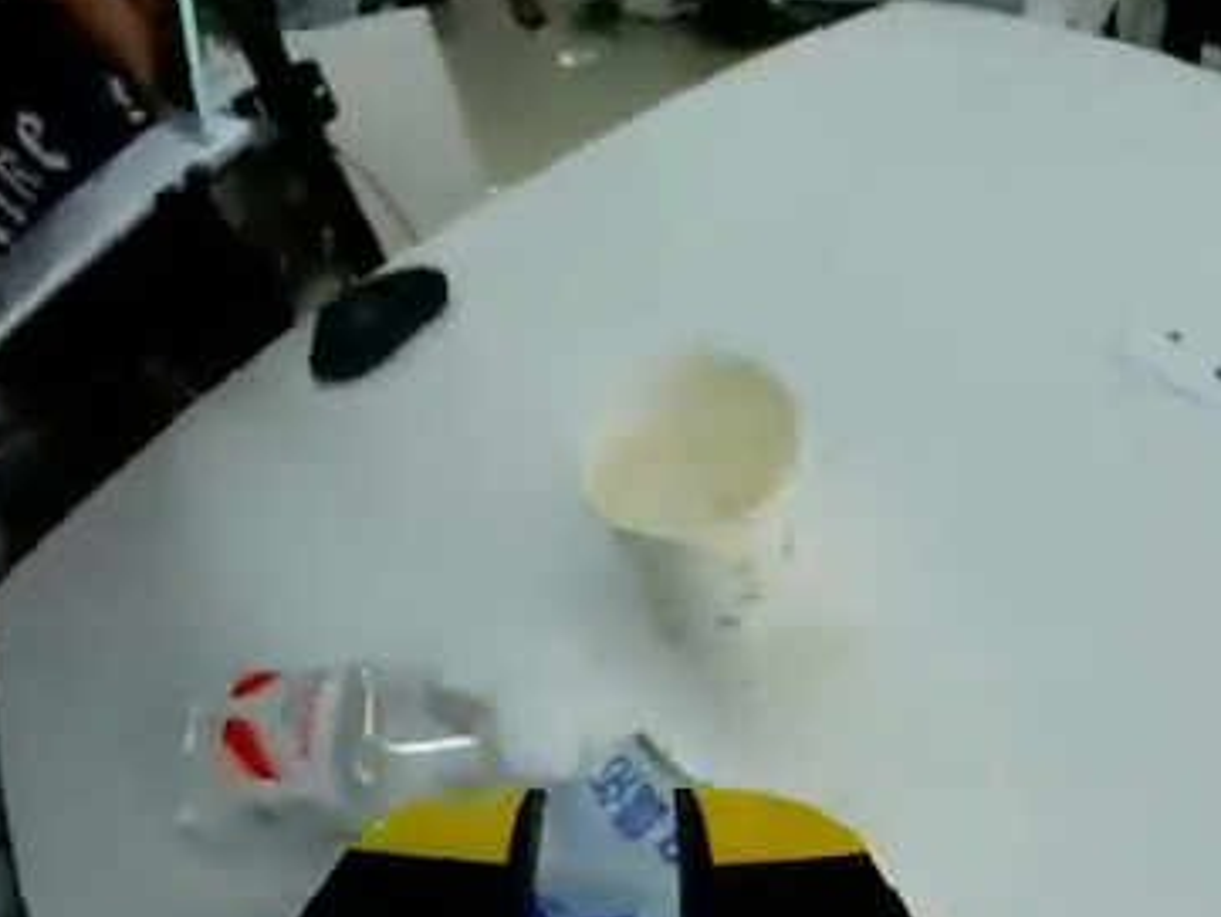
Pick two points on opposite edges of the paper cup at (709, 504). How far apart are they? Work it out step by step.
Real size ≈ 5.3 cm
Edges: (593, 504), (789, 504)
Size in pixels = 789 - 593 = 196 px
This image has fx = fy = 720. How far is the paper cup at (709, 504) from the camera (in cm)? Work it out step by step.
Depth = focal length * real size / size in pixels = 720 * 5.3 / 196 = 19.5 cm
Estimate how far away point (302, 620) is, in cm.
29.8
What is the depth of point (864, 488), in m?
0.271
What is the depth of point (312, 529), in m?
0.338
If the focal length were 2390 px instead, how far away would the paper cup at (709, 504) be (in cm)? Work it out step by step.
Depth = focal length * real size / size in pixels = 2390 * 5.3 / 196 = 64.6 cm
